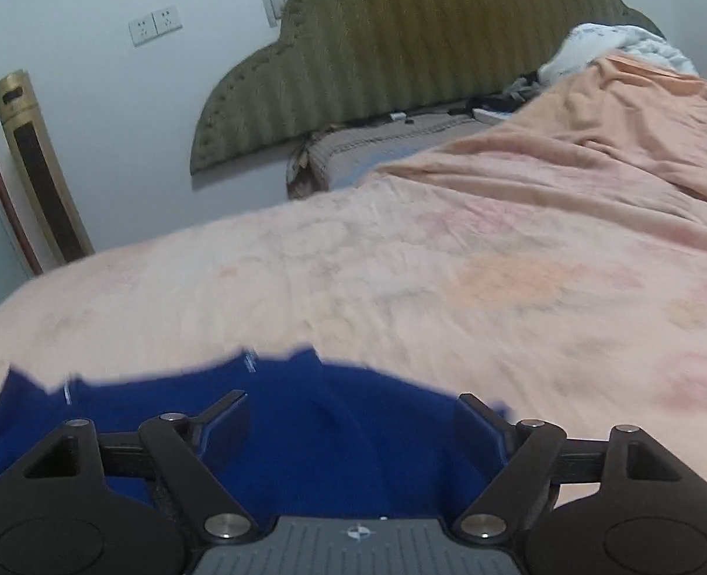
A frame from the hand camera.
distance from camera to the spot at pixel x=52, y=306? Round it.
55cm.
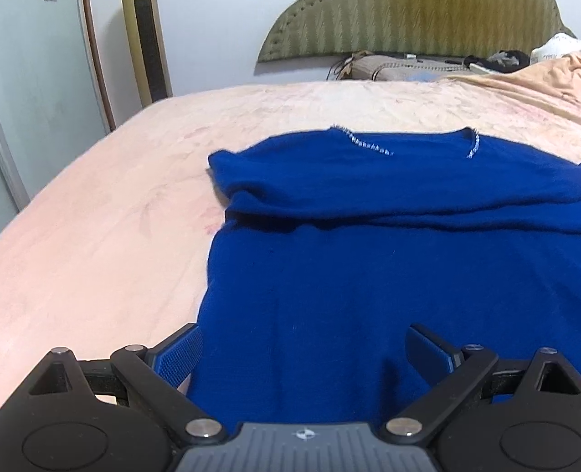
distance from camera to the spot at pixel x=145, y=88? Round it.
114cm.
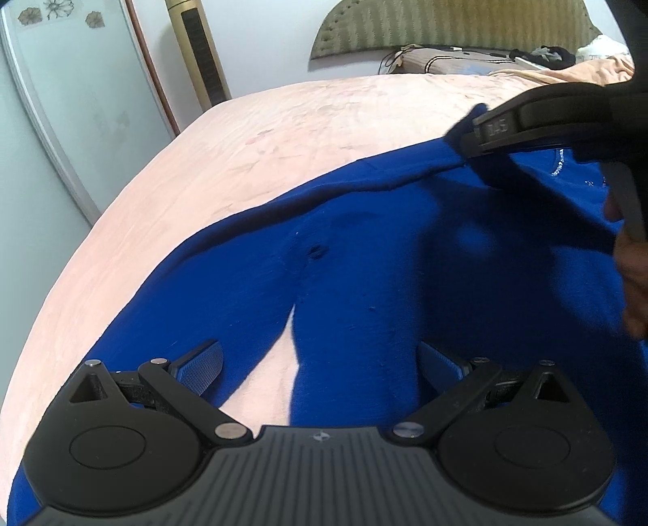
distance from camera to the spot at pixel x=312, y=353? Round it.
16cm.
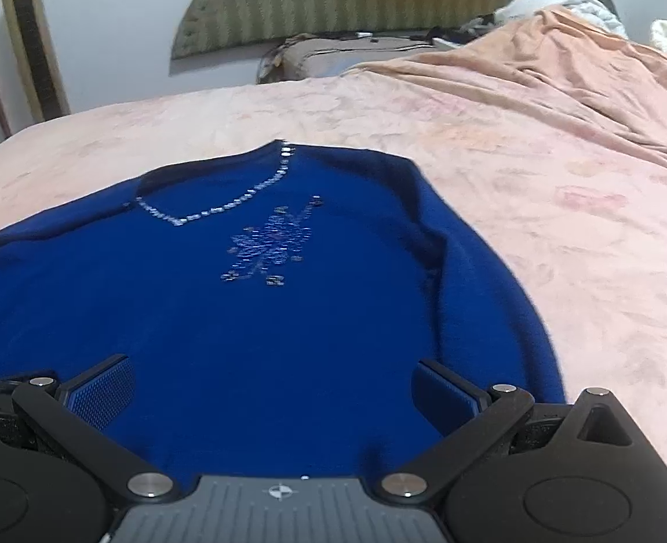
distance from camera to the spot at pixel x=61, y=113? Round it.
113cm.
